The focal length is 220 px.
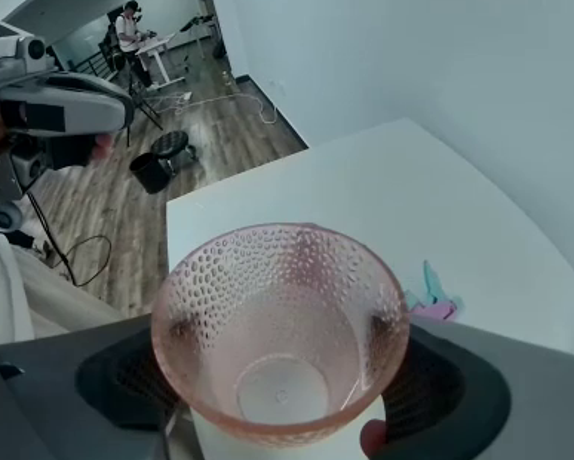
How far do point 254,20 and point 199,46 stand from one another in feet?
11.434

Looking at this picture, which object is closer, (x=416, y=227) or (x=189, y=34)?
(x=416, y=227)

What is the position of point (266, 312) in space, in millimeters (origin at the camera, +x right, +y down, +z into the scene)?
(-9, 36, 97)

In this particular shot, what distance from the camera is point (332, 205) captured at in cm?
37.7

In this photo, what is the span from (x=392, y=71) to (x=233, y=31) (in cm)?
288.9

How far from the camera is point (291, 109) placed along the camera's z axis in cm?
158.4

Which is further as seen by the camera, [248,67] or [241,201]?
[248,67]

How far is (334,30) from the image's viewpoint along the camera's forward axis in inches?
25.95

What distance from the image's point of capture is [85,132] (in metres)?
0.118

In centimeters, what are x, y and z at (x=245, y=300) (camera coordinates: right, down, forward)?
(-1.7, 3.0, 9.4)

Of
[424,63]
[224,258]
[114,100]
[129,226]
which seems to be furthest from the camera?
[129,226]

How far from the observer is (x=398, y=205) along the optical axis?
1.173ft

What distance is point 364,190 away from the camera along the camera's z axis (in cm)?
38.5

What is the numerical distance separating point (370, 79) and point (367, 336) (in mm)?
804

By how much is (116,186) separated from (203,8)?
4252 mm

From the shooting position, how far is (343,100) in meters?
0.849

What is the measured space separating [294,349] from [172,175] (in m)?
1.981

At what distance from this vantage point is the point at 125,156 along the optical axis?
81.31 inches

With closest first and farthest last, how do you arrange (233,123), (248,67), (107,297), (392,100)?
1. (392,100)
2. (107,297)
3. (233,123)
4. (248,67)

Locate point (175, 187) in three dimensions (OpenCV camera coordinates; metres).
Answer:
(-0.892, -0.326, 1.666)

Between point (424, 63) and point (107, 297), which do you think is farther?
point (107, 297)

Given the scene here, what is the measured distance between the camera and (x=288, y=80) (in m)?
1.383

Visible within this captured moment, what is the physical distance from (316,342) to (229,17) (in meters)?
3.440
